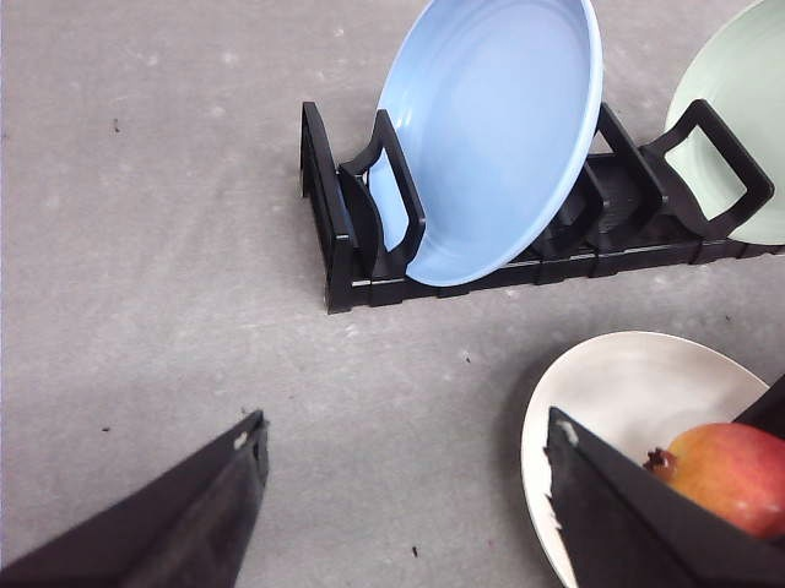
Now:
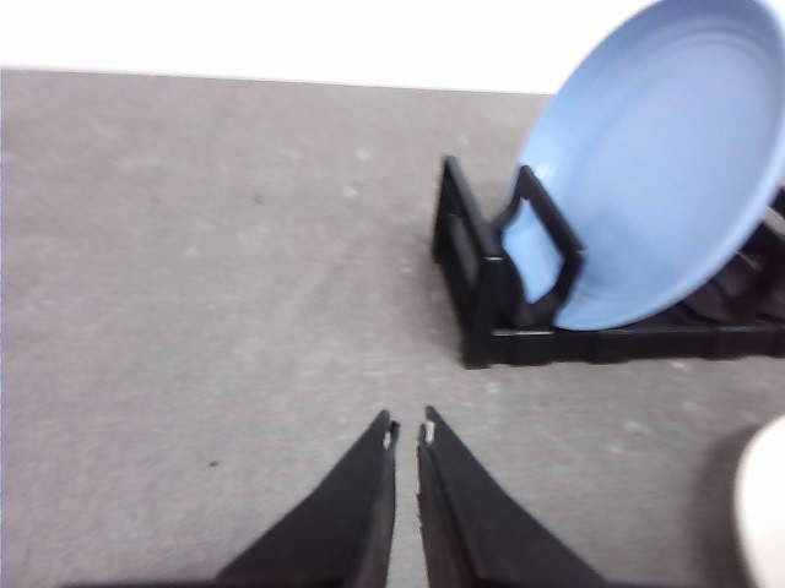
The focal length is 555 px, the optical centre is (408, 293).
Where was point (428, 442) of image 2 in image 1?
on the gripper
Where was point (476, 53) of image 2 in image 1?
out of view
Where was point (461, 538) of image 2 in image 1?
on the gripper
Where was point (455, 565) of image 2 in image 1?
on the gripper
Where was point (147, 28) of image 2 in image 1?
out of view
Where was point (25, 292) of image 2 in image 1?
out of view
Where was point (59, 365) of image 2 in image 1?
out of view
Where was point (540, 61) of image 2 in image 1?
out of view
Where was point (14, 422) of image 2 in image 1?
out of view
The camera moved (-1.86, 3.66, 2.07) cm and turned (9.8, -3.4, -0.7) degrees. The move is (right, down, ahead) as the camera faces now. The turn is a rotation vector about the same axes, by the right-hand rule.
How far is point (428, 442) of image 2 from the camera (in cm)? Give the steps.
Same point in image 1: it moves with the camera, so can't triangulate
Estimated depth: about 10.9 cm
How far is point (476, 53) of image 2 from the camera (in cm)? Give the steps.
Same point in image 1: out of view, so can't triangulate
Estimated depth: about 67.3 cm
